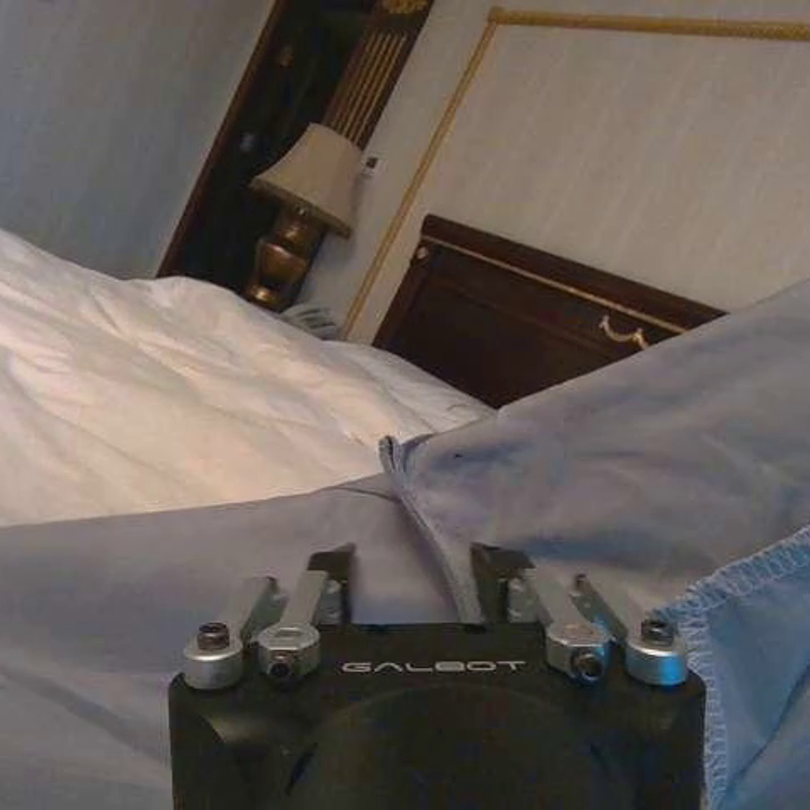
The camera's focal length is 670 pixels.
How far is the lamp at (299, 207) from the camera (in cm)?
258.3
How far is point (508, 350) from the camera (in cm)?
213.0
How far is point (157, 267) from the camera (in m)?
3.723
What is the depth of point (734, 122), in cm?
187.0
